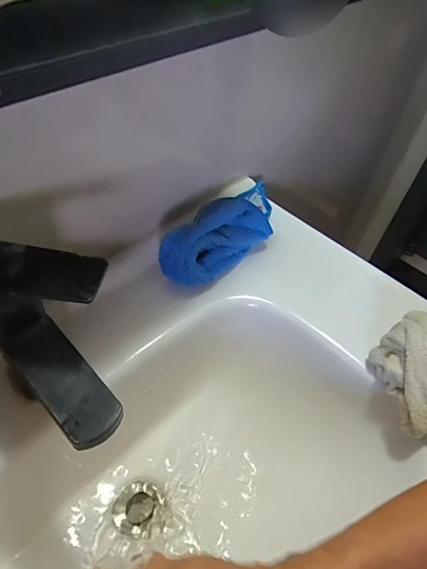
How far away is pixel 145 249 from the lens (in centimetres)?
51.1

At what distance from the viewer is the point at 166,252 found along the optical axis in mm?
458

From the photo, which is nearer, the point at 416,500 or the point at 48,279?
the point at 48,279

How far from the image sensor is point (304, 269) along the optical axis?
0.543 m

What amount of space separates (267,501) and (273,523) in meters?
0.023

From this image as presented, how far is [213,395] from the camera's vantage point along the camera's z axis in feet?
1.636

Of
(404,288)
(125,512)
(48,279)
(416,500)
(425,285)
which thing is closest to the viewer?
(48,279)

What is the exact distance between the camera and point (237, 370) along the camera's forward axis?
1.626 ft

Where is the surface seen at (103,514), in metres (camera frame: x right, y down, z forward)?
(-0.125, 0.261, 0.444)

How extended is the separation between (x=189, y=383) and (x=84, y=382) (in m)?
0.224

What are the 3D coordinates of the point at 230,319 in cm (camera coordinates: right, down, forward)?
(2.2, 4.4, 48.6)

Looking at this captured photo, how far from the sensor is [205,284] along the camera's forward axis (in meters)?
0.477

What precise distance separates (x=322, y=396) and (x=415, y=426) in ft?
0.392

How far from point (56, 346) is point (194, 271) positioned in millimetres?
191

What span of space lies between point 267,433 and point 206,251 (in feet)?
0.784

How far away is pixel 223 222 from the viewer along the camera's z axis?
50.4 centimetres

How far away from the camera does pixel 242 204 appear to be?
522 millimetres

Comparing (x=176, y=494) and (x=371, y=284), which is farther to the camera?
(x=371, y=284)

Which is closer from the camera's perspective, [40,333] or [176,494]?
[40,333]

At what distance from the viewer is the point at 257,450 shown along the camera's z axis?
486 mm

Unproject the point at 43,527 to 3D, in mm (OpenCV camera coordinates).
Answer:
(-186, 266, 428)

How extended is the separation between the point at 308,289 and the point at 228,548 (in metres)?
0.329

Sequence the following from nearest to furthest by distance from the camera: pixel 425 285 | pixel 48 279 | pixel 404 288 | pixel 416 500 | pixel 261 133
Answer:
pixel 48 279 → pixel 416 500 → pixel 404 288 → pixel 261 133 → pixel 425 285
